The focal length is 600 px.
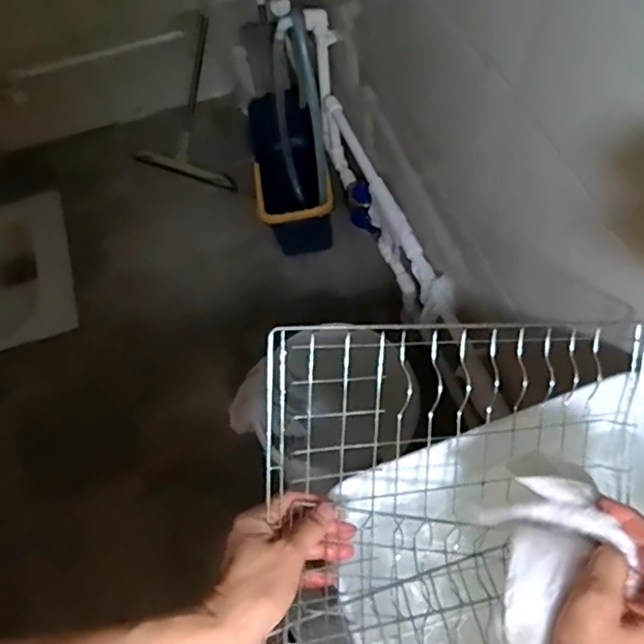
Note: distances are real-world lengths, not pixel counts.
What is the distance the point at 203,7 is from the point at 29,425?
123.0 cm

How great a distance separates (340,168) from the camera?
1.501m

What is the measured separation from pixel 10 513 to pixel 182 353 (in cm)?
55.5

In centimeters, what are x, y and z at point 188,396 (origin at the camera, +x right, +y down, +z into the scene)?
(-35.1, 19.8, 160.0)

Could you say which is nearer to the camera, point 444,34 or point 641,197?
point 641,197

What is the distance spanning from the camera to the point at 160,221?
1784 mm

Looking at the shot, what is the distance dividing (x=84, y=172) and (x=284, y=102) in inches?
25.53

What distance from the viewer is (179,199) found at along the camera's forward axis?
182.0 centimetres

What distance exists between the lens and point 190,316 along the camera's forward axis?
1645mm

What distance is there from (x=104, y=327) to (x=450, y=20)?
3.797 ft

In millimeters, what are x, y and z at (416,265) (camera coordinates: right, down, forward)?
(184, -110, 1155)

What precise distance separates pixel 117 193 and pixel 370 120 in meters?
0.827

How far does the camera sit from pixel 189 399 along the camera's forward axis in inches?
62.98

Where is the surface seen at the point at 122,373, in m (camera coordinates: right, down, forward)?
(-0.515, 0.135, 1.581)

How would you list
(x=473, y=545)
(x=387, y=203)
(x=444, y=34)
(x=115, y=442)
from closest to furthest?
(x=473, y=545), (x=387, y=203), (x=444, y=34), (x=115, y=442)

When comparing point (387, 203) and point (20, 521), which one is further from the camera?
point (20, 521)

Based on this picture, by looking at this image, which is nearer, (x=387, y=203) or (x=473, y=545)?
(x=473, y=545)

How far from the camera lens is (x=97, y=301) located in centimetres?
167.2

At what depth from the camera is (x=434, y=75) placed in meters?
1.416

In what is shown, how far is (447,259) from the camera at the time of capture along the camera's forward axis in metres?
1.193

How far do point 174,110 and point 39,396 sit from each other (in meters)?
0.955

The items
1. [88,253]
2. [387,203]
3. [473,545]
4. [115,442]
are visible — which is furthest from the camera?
[88,253]

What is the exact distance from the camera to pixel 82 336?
1.600 m
